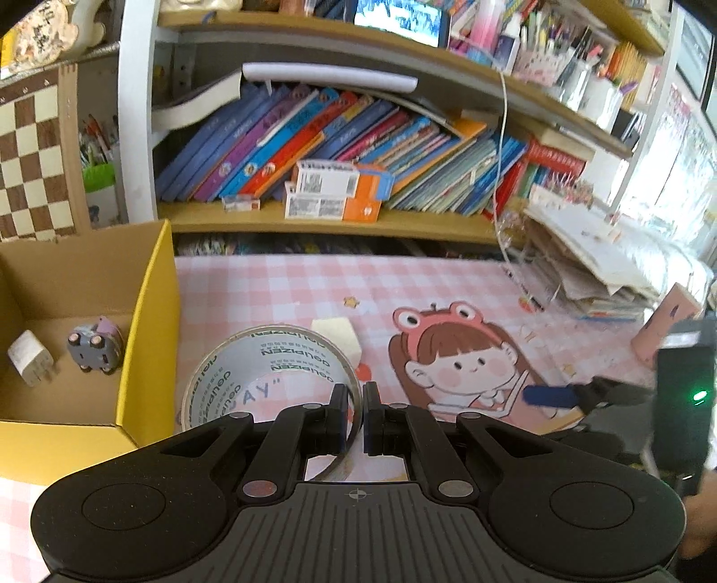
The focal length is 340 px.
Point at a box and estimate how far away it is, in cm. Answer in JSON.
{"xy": [325, 189], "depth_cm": 45.3}
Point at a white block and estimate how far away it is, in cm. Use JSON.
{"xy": [337, 328], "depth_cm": 34.1}
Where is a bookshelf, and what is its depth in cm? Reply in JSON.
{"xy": [187, 217], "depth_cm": 42.4}
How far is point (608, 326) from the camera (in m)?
0.53
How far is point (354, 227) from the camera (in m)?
0.50
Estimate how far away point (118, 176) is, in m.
0.38
